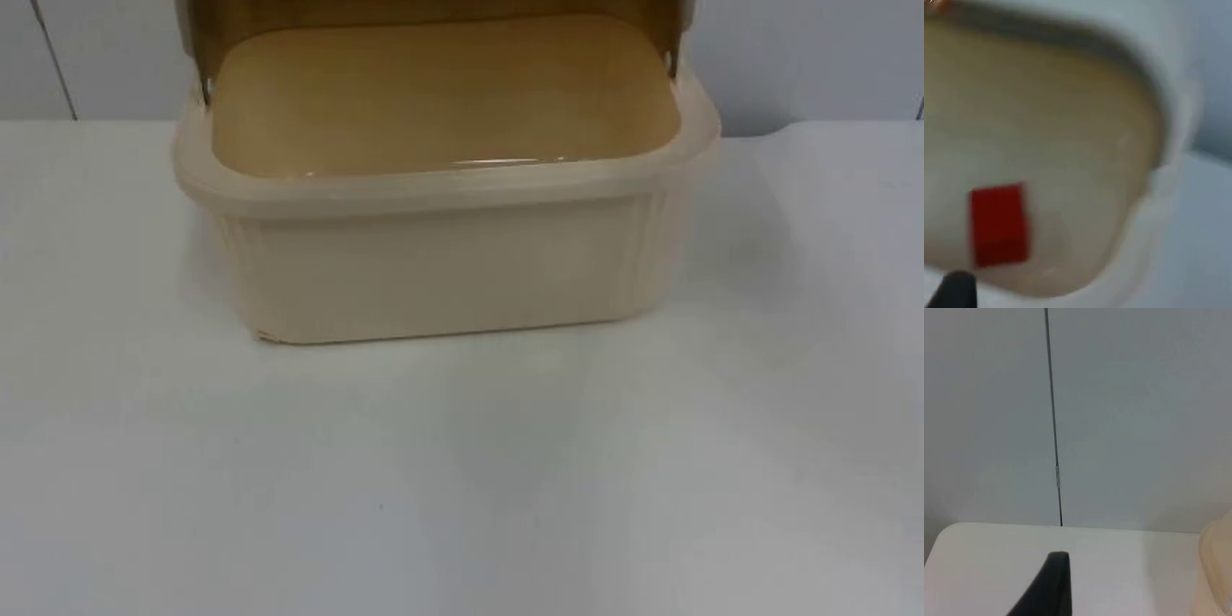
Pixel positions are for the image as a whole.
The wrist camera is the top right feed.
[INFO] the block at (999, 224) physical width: 0.050 m.
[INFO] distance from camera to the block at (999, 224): 0.495 m.
